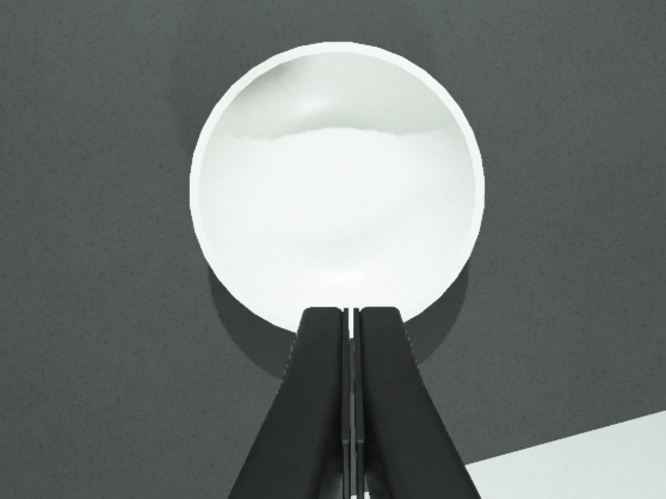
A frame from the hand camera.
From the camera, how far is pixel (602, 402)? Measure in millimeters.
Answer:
191 mm
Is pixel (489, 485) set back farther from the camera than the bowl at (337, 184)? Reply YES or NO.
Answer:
YES
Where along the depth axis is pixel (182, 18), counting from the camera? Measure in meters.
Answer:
0.173 m
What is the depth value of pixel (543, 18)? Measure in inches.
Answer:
6.9 in
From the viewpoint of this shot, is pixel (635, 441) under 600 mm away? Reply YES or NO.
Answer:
NO
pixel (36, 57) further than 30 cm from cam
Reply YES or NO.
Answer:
NO
